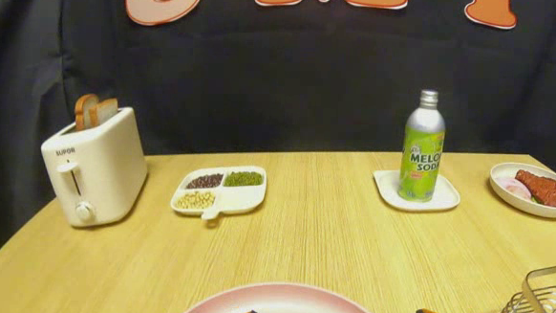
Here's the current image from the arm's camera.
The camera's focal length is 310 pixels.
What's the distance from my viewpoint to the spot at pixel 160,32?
~698 millimeters
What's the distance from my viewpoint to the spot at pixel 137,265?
~349 millimeters
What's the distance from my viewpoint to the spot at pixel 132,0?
~664 millimeters
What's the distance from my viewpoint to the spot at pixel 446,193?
~465 millimeters
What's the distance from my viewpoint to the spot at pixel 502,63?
~596 millimeters
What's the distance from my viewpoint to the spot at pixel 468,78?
~632 millimeters
